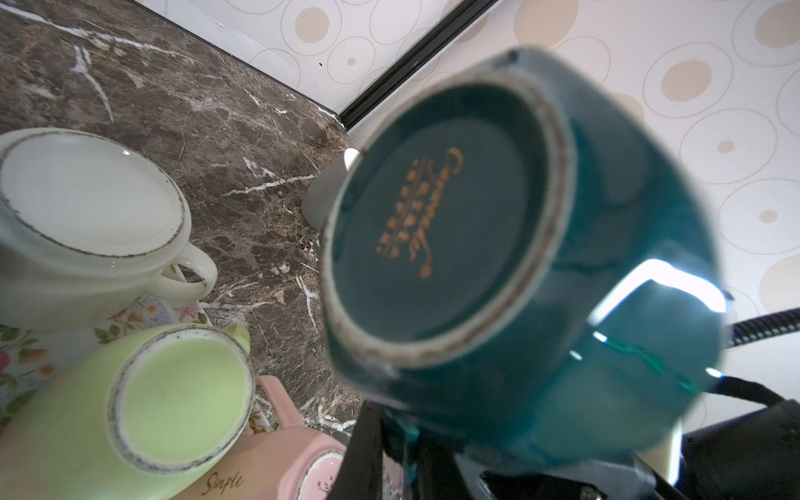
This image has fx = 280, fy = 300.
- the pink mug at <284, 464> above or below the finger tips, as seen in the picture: below
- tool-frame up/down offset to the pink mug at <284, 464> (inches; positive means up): -2.7
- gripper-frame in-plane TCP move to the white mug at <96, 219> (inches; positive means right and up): -5.9, 1.5
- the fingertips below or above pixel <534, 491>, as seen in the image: above
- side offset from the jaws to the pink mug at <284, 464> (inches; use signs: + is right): -2.3
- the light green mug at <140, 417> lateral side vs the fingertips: left
